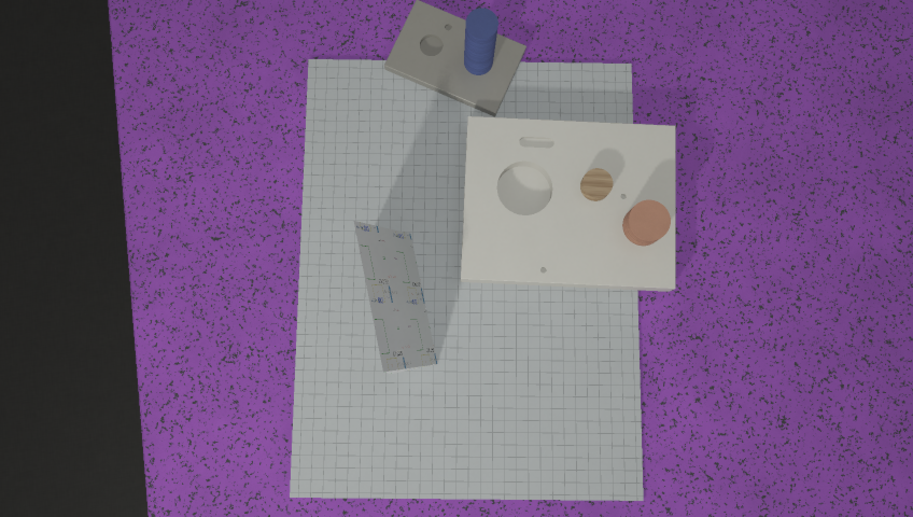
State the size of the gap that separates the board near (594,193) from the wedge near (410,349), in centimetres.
3.2
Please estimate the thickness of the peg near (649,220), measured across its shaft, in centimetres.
3.2
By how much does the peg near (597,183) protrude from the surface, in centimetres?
1.1
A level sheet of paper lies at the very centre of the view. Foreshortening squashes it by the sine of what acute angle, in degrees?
81
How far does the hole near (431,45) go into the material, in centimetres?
0.6
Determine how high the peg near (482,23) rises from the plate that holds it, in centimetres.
7.0
